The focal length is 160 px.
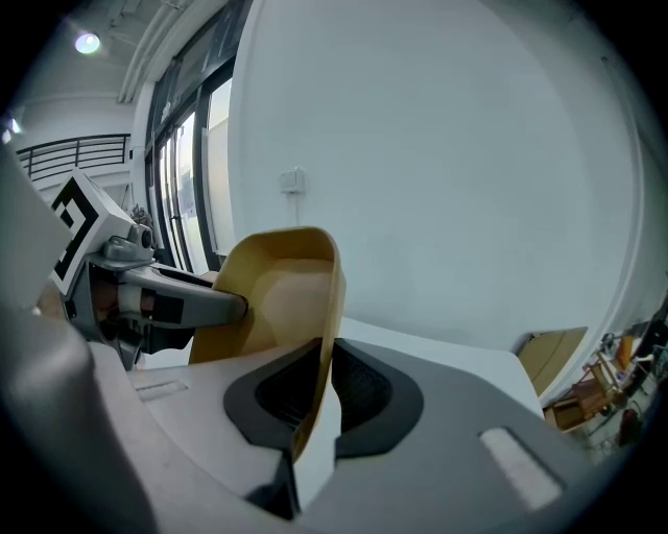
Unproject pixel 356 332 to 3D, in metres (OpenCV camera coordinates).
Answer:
(0.078, 0.233, 0.496)

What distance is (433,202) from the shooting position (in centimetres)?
40.9

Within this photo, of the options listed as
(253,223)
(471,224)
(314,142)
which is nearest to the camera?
(471,224)

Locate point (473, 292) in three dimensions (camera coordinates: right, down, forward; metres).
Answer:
(0.489, 0.106, 0.438)

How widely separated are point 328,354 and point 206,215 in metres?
1.772

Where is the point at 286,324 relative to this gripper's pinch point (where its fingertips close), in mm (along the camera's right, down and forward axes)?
(-36, 5, 31)

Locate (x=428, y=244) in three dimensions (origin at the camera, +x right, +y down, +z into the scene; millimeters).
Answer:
(302, -56, 454)

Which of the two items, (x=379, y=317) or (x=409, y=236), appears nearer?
(x=409, y=236)

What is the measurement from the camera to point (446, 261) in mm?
448

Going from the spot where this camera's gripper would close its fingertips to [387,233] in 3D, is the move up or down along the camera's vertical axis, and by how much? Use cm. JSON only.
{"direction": "up", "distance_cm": 14.8}

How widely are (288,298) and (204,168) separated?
176.1 centimetres

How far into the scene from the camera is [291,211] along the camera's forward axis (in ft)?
1.924

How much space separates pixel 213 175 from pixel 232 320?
5.242ft

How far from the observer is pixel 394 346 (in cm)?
42.7

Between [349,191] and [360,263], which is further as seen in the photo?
[360,263]

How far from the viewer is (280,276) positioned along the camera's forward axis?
0.154m

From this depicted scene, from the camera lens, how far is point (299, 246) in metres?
0.147

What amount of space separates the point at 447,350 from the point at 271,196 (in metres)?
0.829

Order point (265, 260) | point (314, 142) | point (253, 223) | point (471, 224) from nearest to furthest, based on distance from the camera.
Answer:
point (265, 260) → point (471, 224) → point (314, 142) → point (253, 223)

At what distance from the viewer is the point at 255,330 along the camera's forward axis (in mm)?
141

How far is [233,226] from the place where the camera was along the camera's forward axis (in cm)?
70.3

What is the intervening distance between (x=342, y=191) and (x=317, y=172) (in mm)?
113

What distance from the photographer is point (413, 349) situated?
0.406m

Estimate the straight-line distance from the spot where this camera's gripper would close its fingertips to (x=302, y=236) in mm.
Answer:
86

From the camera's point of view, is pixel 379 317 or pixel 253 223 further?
pixel 253 223

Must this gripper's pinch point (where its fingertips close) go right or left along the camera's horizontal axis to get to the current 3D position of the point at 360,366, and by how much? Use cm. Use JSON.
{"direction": "right", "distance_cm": 2.1}

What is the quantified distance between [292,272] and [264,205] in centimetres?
58.5
